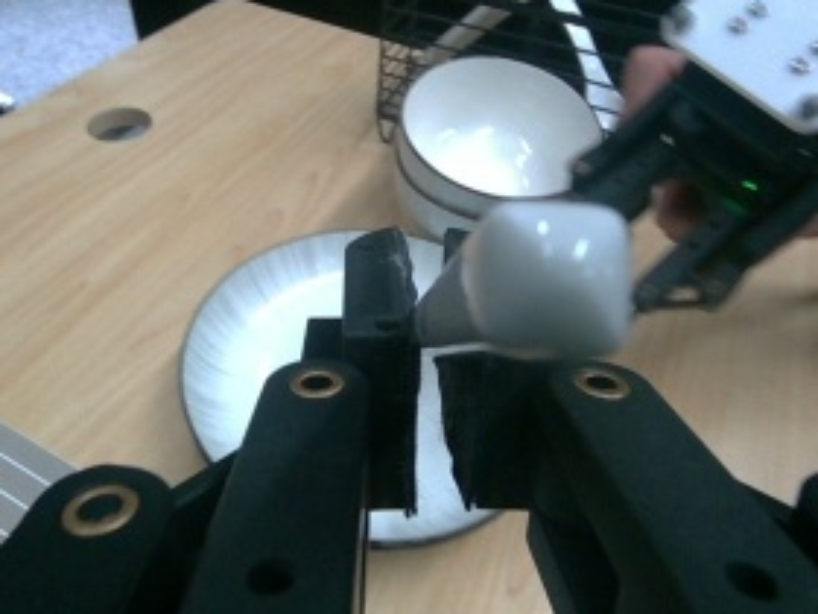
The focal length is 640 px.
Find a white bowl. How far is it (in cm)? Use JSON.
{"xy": [498, 130], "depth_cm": 39.0}
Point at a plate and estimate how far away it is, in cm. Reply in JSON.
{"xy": [281, 287], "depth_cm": 35.0}
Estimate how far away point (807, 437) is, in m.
0.33
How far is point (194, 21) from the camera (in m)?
0.64
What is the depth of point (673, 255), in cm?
23.3
